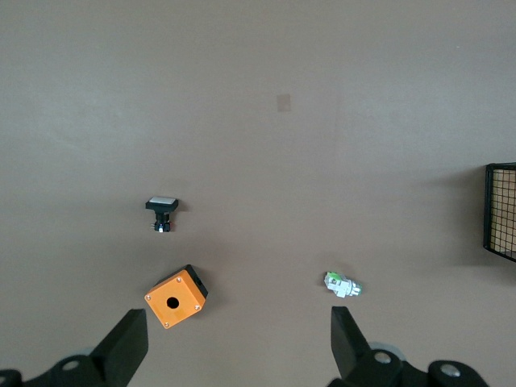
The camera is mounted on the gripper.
How long is a straight line from the fingertips to the orange box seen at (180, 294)? Give it in cm. Round it. Say it as you would aloud.
Forty-one centimetres.

